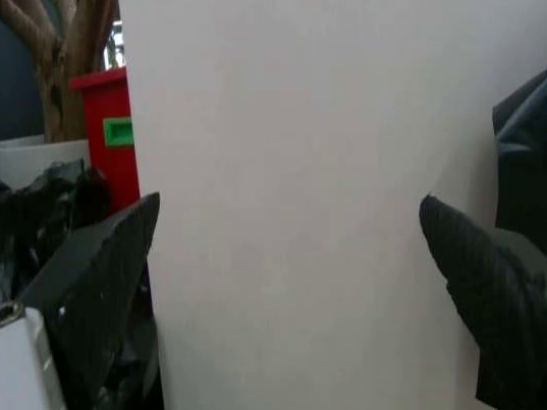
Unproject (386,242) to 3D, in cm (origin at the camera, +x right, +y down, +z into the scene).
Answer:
(15.6, 3.9, 46.1)

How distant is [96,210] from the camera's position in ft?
1.777

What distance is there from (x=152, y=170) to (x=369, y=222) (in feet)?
1.014

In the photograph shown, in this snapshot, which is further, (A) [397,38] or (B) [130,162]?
(B) [130,162]

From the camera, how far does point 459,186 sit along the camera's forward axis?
442mm

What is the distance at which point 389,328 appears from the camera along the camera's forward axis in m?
0.481

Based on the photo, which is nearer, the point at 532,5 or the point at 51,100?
the point at 532,5

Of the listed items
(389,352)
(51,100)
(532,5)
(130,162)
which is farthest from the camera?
(51,100)

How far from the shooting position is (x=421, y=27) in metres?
0.414

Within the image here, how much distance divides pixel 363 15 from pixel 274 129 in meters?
0.153

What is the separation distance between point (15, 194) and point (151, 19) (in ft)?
0.856

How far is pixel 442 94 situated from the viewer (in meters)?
0.425

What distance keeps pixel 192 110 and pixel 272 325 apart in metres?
0.260

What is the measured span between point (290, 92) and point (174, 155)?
173 mm

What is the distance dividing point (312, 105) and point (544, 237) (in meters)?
0.286

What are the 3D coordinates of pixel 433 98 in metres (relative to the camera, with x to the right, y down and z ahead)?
(0.203, -0.102, 0.426)

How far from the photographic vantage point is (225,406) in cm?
52.4

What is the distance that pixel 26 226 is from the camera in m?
0.449

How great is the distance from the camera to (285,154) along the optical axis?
1.478ft

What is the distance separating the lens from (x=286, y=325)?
492 millimetres

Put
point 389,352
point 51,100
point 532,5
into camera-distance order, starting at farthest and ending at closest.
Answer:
point 51,100
point 389,352
point 532,5

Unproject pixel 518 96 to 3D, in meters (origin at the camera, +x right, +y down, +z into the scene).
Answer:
(0.276, -0.092, 0.379)

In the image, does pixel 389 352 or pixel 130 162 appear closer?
pixel 389 352
